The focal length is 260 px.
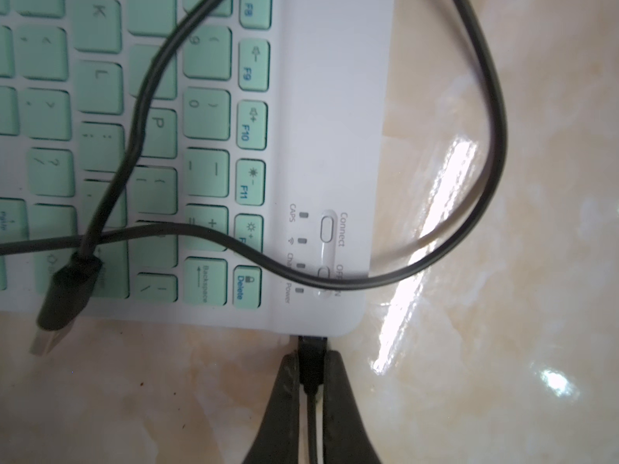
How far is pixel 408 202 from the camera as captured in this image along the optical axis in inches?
3.52

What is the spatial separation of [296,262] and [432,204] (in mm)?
50

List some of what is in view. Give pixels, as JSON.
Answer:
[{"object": "cable", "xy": [496, 119]}]

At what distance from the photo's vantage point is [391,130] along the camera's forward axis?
85mm

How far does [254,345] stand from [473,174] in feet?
0.314

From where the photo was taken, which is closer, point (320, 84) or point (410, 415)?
point (320, 84)

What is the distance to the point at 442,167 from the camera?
0.288ft

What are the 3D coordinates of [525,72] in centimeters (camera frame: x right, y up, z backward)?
(7.0, 4.8, -8.3)

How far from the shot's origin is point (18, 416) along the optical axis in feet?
0.339

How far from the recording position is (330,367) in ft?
0.277

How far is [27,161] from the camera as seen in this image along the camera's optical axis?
8.3 centimetres

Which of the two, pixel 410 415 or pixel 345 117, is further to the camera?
pixel 410 415

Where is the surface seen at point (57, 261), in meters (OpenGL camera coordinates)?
(-0.086, -0.009, -0.089)

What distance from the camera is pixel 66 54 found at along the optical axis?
0.256ft

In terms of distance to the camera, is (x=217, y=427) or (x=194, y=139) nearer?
(x=194, y=139)

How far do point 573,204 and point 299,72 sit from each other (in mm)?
102

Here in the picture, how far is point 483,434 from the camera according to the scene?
4.18 inches

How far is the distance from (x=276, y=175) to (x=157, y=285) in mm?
55
